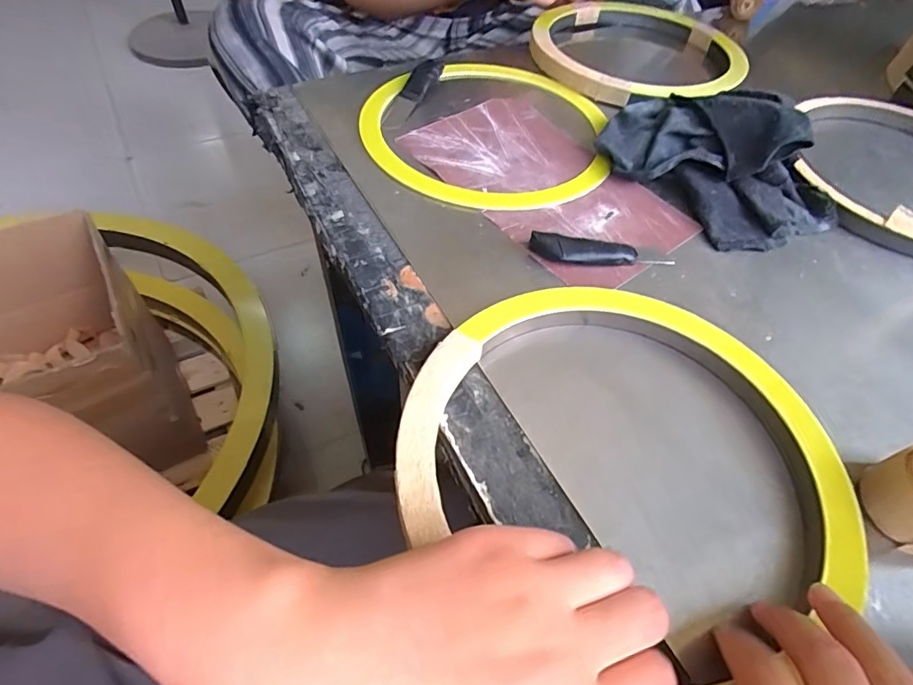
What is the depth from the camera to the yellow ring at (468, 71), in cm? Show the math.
Opposite edges: (358, 120), (607, 120)
True span across the line of sight ≈ 22.1 cm
Apparent span = 607 - 358 = 249 px
Focal length ≈ 510 px
Distance = focal length * true span / apparent span = 510 * 22.1 / 249 = 45.3 cm
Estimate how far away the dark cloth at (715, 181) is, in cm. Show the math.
Opposite edges: (595, 142), (813, 142)
True span across the line of sight ≈ 17.6 cm
Apparent span = 813 - 595 = 218 px
Distance = focal length * true span / apparent span = 510 * 17.6 / 218 = 41.2 cm
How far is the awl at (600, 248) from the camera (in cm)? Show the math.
Opposite edges: (527, 244), (672, 265)
True span across the line of sight ≈ 10.3 cm
Apparent span = sqrt((672 - 527)^2 + (265 - 244)^2) = 147 px
Distance = focal length * true span / apparent span = 510 * 10.3 / 147 = 35.7 cm
